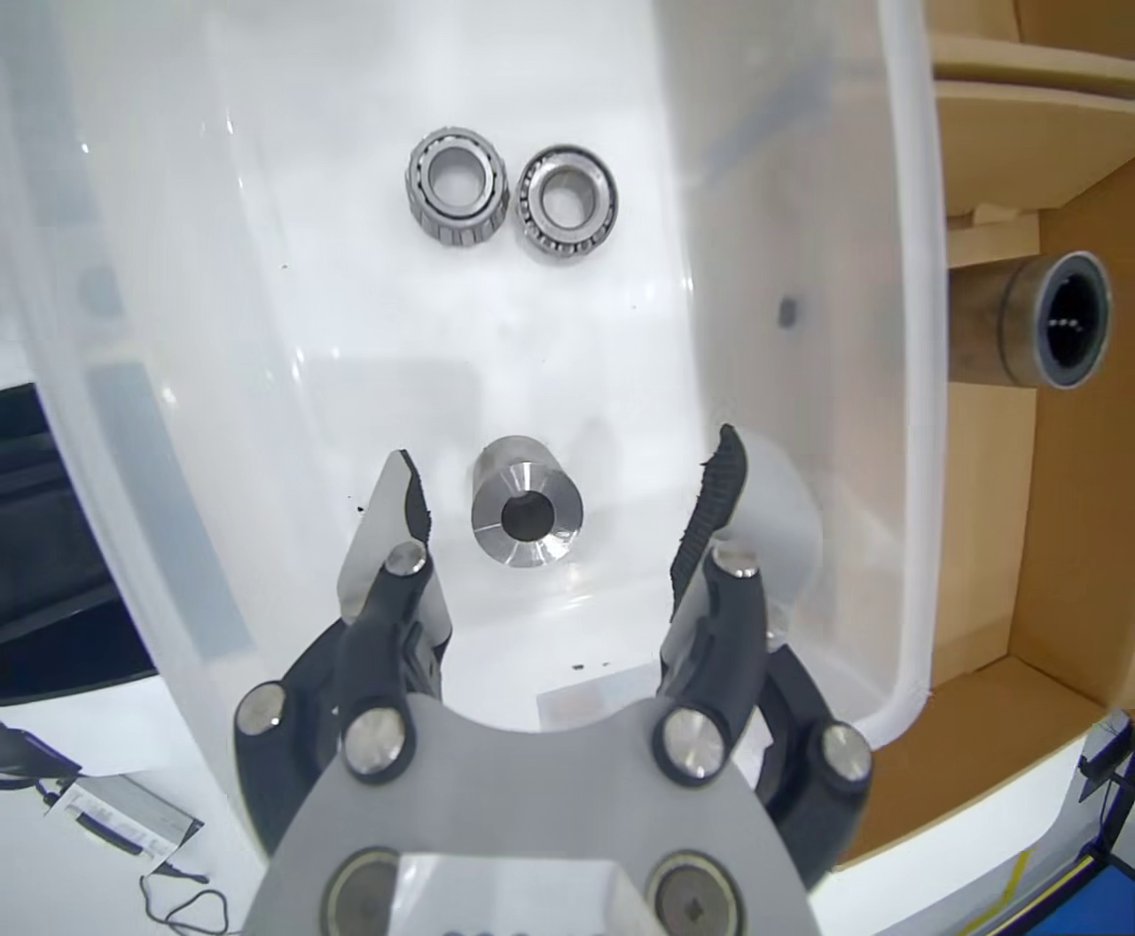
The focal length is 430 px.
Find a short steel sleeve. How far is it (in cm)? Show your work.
Location: (527, 515)
Opposite edges: (473, 502), (582, 502)
Size in pixels = 582 - 473 = 109 px
Actual size ≈ 3.6 cm
Depth = focal length × actual size / size in pixels = 430 × 3.6 / 109 = 14.2 cm
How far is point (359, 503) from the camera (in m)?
0.181
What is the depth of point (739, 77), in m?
0.129
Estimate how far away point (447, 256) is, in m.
0.166
